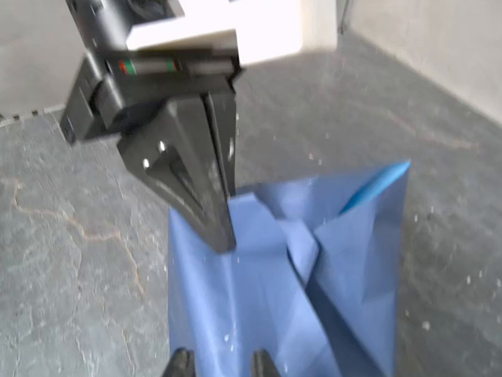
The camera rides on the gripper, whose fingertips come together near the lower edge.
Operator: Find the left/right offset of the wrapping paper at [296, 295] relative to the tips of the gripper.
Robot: My estimate is 29 mm right.
